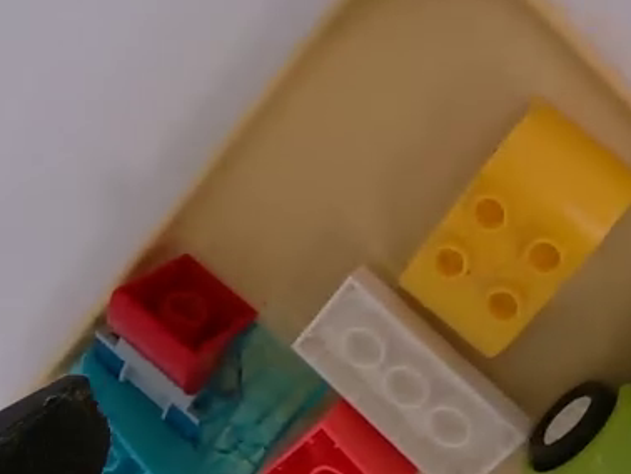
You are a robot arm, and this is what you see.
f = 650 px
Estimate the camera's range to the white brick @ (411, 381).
Its depth is about 18.1 cm.
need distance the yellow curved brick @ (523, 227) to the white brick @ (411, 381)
They're about 5.8 cm apart.
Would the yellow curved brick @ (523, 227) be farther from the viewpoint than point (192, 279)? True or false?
False
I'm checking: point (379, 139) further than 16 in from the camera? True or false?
False
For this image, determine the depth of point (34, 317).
Around 27.5 cm.
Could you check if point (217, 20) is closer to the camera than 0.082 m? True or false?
False
